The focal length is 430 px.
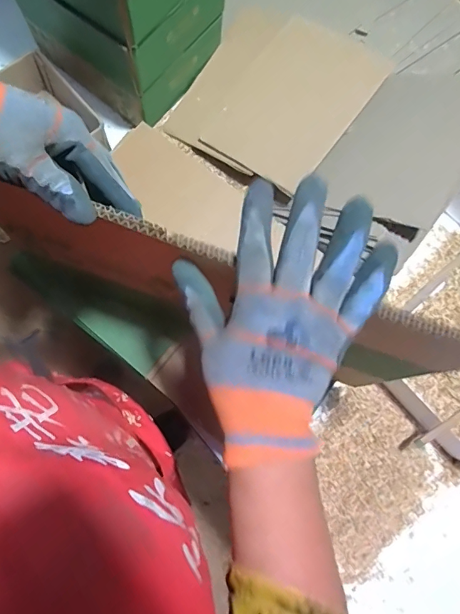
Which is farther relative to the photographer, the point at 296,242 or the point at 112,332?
the point at 112,332

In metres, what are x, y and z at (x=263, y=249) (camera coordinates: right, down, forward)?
(0.019, -0.040, 0.282)

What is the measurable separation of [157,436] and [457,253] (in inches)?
19.64

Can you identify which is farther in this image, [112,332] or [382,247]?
[112,332]

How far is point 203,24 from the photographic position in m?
0.57

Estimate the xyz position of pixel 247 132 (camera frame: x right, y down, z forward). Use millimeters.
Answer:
(21, -267, 630)

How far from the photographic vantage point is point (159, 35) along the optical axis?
49.8 cm

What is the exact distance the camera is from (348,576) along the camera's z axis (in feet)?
1.95

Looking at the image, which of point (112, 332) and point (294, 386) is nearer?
point (294, 386)

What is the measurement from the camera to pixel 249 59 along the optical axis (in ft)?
2.10

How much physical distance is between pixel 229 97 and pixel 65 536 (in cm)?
61.4

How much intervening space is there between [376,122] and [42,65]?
0.48 meters

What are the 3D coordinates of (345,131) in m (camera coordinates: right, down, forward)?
(0.156, -0.254, 0.609)

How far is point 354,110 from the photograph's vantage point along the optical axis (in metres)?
0.60

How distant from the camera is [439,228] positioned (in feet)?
2.21

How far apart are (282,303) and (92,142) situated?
17.8 centimetres

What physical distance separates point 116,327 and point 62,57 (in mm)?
432

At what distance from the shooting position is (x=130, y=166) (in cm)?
59.3

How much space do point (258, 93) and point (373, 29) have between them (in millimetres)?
232

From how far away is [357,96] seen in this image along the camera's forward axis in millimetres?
602

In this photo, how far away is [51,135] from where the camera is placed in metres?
0.27
